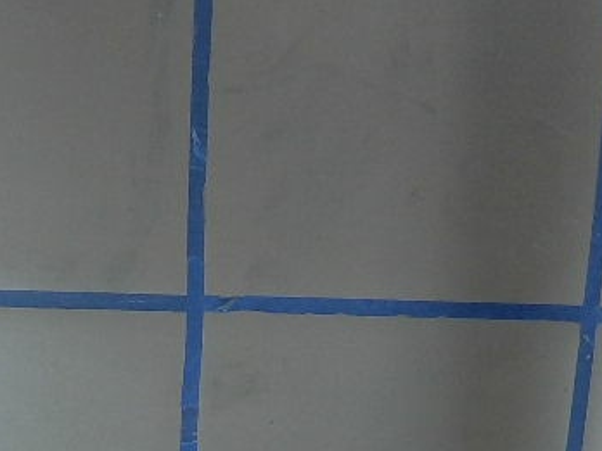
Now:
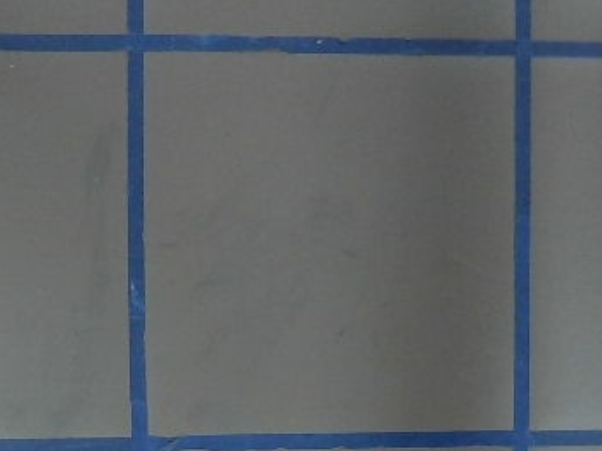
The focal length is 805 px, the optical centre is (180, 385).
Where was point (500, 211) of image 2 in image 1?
[593, 68]
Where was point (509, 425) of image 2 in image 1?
[579, 300]
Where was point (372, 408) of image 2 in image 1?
[438, 276]
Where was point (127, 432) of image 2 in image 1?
[182, 290]
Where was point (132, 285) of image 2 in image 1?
[194, 133]
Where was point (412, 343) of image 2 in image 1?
[486, 207]
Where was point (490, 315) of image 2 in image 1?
[571, 181]
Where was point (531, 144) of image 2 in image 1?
out of view
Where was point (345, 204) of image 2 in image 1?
[426, 53]
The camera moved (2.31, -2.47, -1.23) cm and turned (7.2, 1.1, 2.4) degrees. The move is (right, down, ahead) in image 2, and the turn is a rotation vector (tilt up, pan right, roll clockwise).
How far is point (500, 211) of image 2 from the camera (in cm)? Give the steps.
Same point in image 1: (593, 68)
Lens distortion: small
With the camera's turn undone = (593, 68) rotated by (-7.2, -1.1, -2.4) degrees = (546, 167)
Shift in x = 546 - 500 = 46 px
Pixels from centre = 546 - 180 = 366 px
Depth = (focal length * move right - pixels from centre * move ahead) / shift = (805 * 2.31 - 366 * (-1.23)) / 46 = (1859.55 - (-450.18)) / 46 = 2309.73 / 46 = 50.2 cm
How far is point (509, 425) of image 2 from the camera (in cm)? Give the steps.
Same point in image 1: (579, 300)
Lens distortion: small
With the camera's turn undone = (579, 300) rotated by (-7.2, -1.1, -2.4) degrees = (556, 386)
Shift in x = 556 - 509 = 47 px
Pixels from centre = 556 - 180 = 376 px
Depth = (focal length * move right - pixels from centre * move ahead) / shift = (805 * 2.31 - 376 * (-1.23)) / 47 = (1859.55 - (-462.48)) / 47 = 2322.03 / 47 = 49.4 cm
